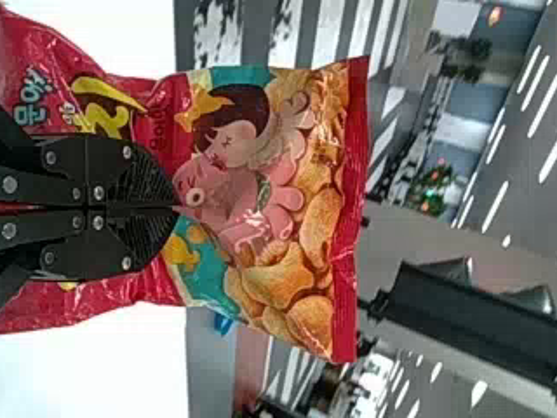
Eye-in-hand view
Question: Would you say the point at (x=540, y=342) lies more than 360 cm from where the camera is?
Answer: No

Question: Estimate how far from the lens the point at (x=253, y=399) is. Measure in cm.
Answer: 507.2 cm

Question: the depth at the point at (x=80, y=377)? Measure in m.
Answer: 0.652 m

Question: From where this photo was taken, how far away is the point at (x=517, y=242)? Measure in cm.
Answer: 555.3 cm

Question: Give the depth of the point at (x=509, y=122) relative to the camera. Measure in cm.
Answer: 1033.8 cm

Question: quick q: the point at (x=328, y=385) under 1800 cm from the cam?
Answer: Yes

